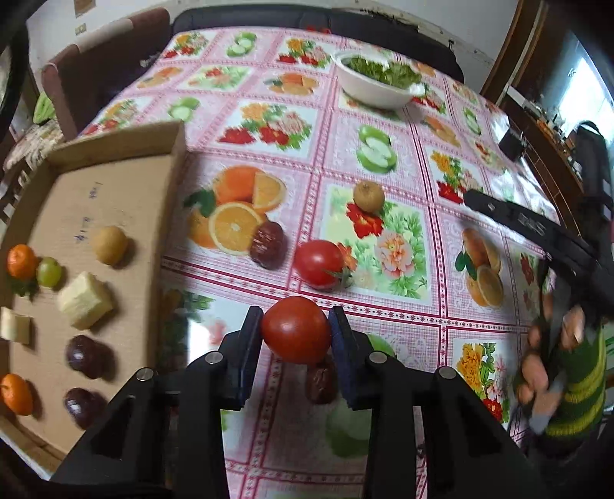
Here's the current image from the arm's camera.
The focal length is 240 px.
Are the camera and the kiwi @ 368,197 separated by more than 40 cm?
no
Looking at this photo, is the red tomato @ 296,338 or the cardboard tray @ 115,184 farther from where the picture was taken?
the cardboard tray
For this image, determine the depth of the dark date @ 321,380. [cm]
11.9 cm
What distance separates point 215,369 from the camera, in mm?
73 mm
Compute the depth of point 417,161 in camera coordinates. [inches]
9.5 in
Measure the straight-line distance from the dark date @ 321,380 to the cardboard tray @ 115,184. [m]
0.240 m
